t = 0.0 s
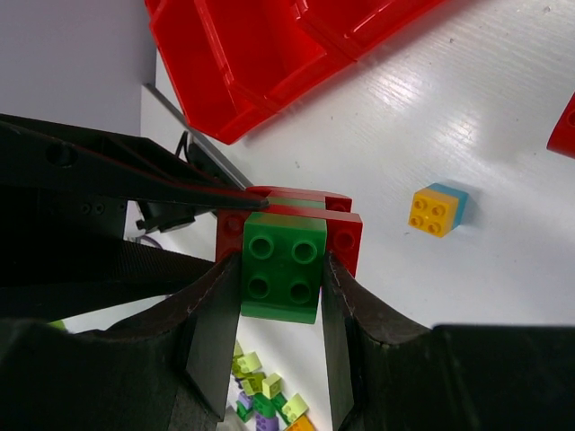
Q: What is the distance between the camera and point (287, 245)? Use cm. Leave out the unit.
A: 13.9
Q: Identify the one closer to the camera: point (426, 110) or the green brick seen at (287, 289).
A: green brick seen at (287, 289)
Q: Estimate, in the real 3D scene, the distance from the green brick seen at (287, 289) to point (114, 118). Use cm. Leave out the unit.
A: 71.6
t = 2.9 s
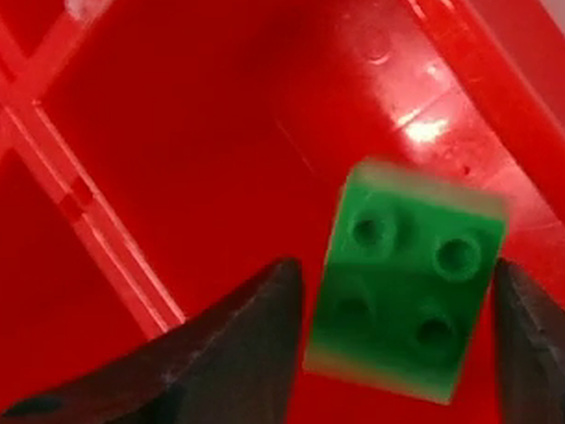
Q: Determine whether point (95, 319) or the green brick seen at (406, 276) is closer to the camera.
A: green brick seen at (406, 276)
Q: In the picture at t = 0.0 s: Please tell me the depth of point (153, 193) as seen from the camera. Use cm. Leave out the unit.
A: 13.5
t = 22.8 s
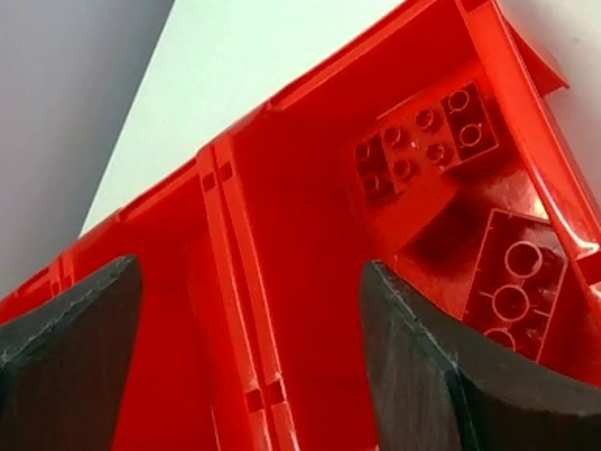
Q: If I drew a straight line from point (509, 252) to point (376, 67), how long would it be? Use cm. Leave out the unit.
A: 9.4
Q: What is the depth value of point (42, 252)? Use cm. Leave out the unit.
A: 49.5
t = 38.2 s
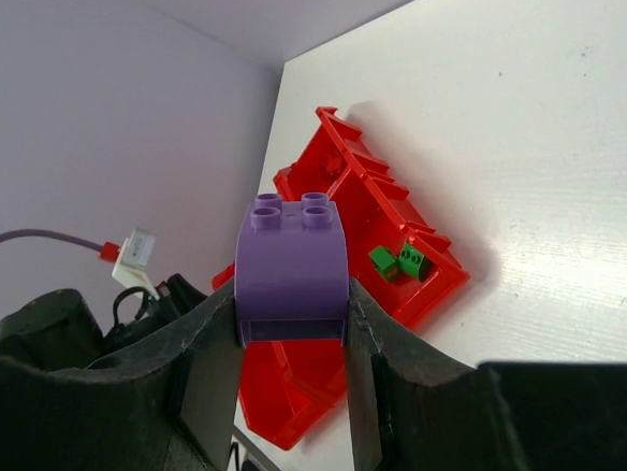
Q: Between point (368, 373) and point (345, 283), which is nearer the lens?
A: point (368, 373)
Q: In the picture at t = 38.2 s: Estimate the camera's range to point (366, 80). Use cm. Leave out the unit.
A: 63.4
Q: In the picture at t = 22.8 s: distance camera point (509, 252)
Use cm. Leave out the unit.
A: 22.4
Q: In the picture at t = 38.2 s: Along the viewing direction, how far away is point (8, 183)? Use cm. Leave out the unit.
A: 64.2
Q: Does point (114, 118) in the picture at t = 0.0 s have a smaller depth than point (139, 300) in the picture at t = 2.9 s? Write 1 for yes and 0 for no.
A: 0
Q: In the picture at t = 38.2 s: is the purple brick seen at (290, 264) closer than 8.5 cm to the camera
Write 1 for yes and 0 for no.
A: 0
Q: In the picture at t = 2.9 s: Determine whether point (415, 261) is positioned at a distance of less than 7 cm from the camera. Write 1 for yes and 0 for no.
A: 0
